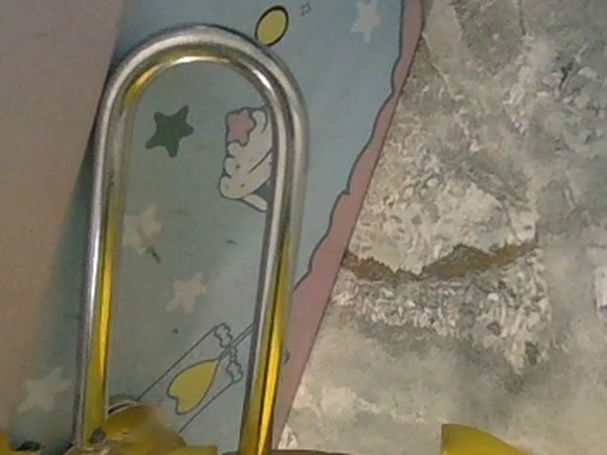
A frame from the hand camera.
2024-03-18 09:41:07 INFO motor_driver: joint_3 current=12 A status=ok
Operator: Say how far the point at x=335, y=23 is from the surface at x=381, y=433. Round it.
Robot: 3 inches
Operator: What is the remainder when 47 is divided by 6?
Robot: The remainder is 5.
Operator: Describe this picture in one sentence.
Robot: A shiny U-shaped metal loop stands in front of a pastel blue and pink surface with cartoon stars and sweets, next to a mottled grey-green surface with a brown streak, with bits of yellow at the bottom edge.
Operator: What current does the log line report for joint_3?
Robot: 12 A
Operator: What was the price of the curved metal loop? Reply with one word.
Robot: Unknown
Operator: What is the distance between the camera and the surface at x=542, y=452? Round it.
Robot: 4 inches
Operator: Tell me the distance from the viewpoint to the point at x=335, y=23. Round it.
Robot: 4 inches
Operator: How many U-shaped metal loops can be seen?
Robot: Just one
